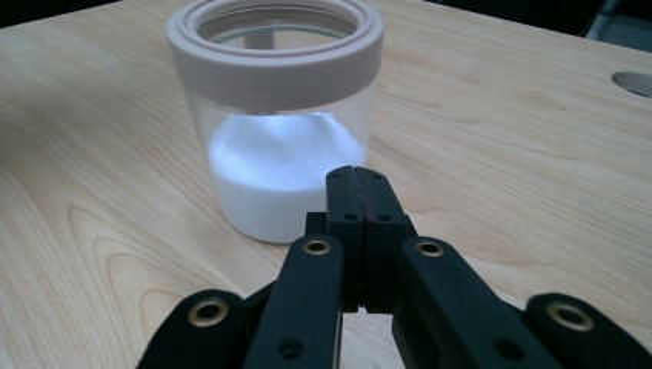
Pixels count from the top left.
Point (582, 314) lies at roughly 6 cm from the camera.
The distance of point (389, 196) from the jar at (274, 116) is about 5 cm.
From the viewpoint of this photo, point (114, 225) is 17 cm away.
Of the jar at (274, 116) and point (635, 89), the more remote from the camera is point (635, 89).
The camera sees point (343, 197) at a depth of 9 cm.
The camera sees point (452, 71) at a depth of 30 cm.
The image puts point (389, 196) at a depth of 9 cm.
